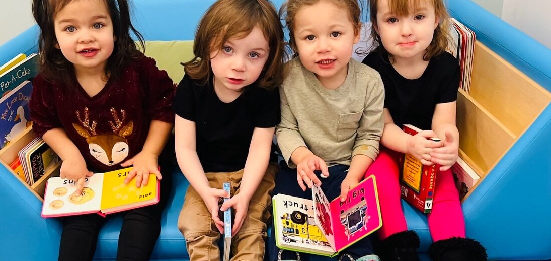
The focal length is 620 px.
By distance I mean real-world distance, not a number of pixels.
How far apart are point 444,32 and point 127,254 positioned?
3.04ft

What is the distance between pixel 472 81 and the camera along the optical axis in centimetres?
171

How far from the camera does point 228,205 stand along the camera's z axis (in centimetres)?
139

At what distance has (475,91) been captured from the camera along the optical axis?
1.70 metres

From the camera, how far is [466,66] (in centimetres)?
168

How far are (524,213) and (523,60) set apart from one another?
357mm

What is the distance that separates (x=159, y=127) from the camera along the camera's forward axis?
5.15 feet

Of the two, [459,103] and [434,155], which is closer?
[434,155]

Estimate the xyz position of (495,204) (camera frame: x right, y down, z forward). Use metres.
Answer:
(0.50, 0.17, 1.41)

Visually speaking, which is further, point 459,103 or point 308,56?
point 459,103

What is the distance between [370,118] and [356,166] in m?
0.12

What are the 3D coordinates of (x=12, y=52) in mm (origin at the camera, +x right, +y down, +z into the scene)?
(-713, -210, 1679)

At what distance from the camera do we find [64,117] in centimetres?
153

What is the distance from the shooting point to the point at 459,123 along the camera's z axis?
1.67 metres

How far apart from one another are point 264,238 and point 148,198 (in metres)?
0.29

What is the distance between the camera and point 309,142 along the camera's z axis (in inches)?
58.9

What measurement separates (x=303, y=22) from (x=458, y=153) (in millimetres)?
504

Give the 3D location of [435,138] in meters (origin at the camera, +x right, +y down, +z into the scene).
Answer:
(0.36, 0.02, 1.42)

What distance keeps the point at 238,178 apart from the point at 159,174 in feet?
0.62

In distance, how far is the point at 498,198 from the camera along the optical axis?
1.41 metres
